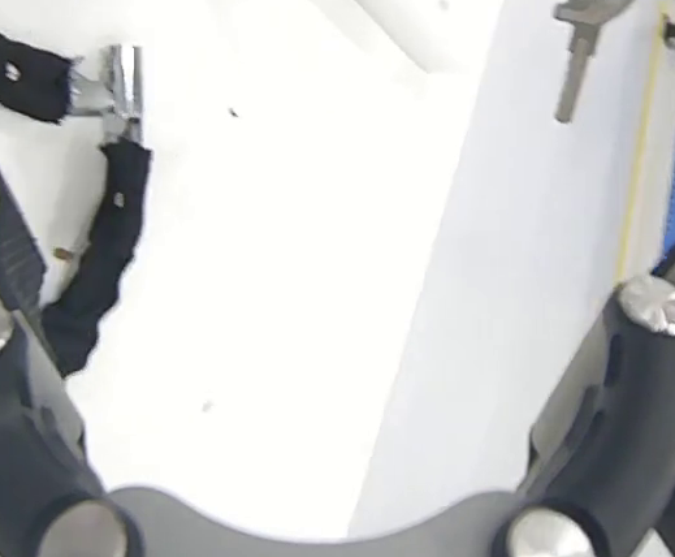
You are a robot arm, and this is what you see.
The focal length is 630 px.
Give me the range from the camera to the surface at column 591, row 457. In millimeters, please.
75 mm
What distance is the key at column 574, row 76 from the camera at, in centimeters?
22.2 cm
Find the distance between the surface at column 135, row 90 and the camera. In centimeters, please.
29.1 cm
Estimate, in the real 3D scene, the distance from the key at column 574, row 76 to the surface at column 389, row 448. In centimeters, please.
156.6 cm
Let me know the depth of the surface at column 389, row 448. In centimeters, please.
170.8 cm
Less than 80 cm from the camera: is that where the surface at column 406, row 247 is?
yes
